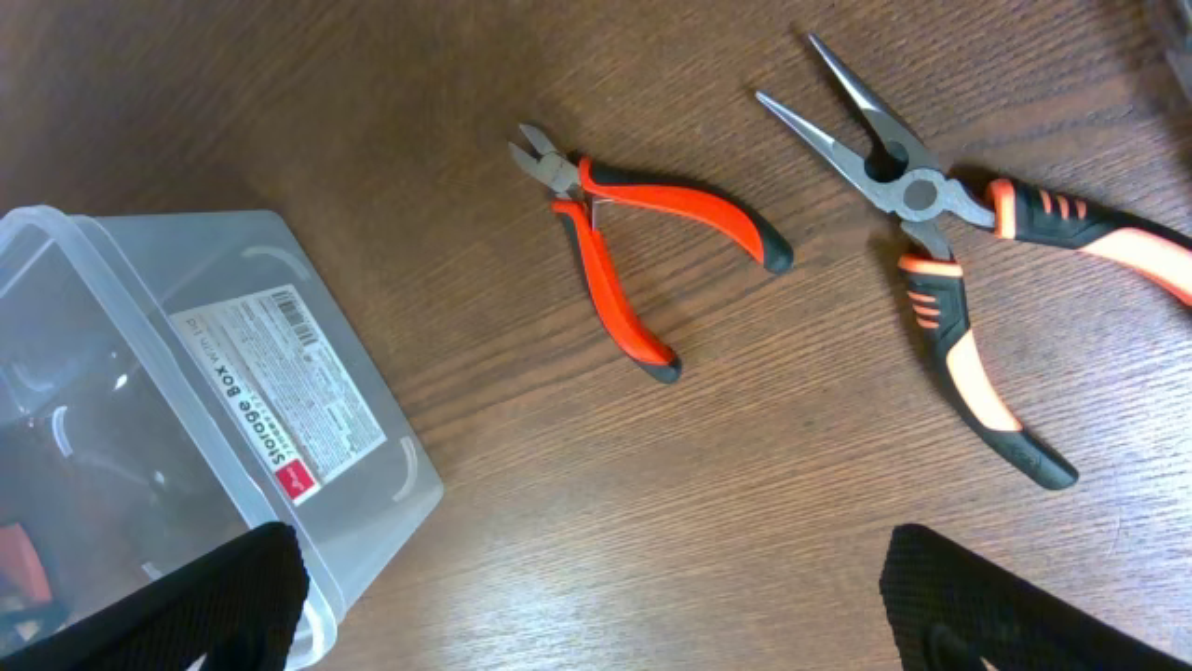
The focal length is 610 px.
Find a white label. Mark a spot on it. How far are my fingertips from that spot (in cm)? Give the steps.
Where the fingertips would meet: at (589, 555), depth: about 9.5 cm
White label: at (254, 338), depth: about 24.1 cm
Ahead = object depth - fingertip depth = 24.1 - 9.5 = 14.6 cm
Right of the fingertips: about -13.4 cm
Down from the fingertips: about -3.3 cm
Straight-line distance = sqrt(ahead^2 + right^2 + down^2) = sqrt(14.6^2 + (-13.4)^2 + (-3.3)^2) = 20.1 cm
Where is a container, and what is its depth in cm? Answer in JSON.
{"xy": [205, 422], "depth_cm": 20.8}
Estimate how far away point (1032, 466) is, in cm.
19.9
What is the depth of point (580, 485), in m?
0.28
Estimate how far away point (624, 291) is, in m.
0.24
